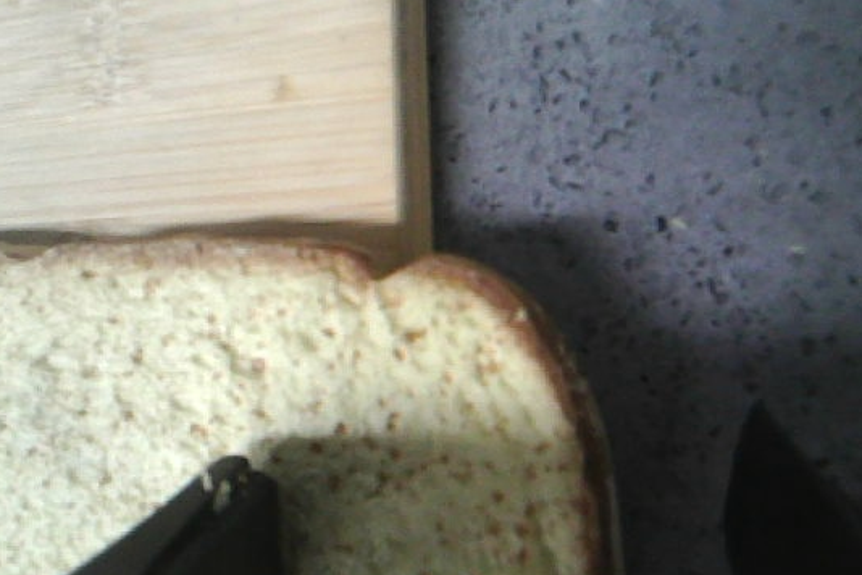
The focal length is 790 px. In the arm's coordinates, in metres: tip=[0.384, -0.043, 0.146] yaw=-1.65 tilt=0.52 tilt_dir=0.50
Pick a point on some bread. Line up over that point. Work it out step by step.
Bread: pixel (417, 417)
Spot straight below the gripper: (499, 508)
Error right in the picture: about -0.012 m
Error up in the picture: about 0.014 m
Picture right, in the arm's axes = (cos(yaw), sin(yaw)) = (cos(-1.65), sin(-1.65)) = (-0.079, -0.997)
Picture up, in the arm's axes = (-sin(yaw), cos(yaw)) = (0.997, -0.079)
Move = error right * picture right + error up * picture up = -0.012 * (-0.079, -0.997) + 0.014 * (0.997, -0.079) = (0.015, 0.011) m
Target = tip + move = (0.384, -0.043) + (0.015, 0.011) = (0.399, -0.032) m
Length of the move = sqrt(0.015^2 + 0.011^2) = 0.019 m
Lined up before moving (within 0.02 m)? 0.019 < 0.02, so yes
